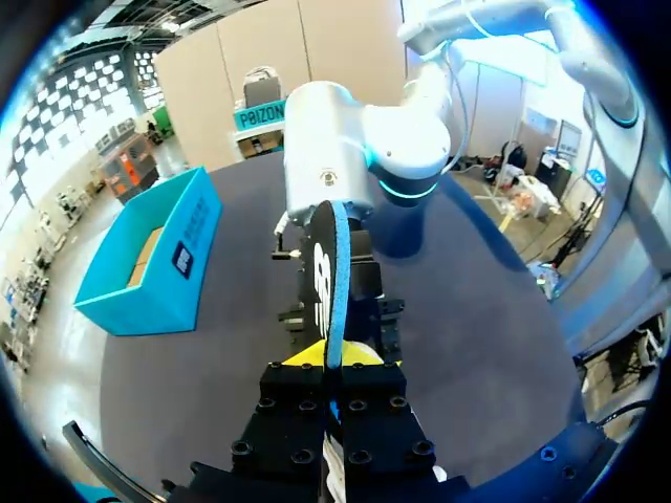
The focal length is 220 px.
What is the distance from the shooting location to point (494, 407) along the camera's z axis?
192 mm

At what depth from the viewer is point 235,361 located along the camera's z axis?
0.931 feet

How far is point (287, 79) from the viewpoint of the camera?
1360 millimetres

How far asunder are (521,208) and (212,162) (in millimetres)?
3131

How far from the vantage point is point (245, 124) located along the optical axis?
1.249m

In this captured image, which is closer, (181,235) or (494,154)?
(181,235)

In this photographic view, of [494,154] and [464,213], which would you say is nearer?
[464,213]

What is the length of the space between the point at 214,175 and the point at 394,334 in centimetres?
81.3

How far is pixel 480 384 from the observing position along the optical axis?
0.722ft

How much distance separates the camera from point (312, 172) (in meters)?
0.206

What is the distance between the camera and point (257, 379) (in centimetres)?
26.5

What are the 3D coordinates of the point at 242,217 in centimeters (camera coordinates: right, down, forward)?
(-22.2, -9.6, 50.4)

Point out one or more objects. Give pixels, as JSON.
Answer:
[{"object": "insole", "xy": [333, 274]}]

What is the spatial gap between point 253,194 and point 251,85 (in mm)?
1219

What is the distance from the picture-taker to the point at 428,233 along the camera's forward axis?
40.7 centimetres

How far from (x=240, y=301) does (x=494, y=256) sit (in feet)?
1.576

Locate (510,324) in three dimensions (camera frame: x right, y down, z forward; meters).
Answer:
(0.287, 0.110, 0.264)

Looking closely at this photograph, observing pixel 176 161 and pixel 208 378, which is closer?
pixel 208 378
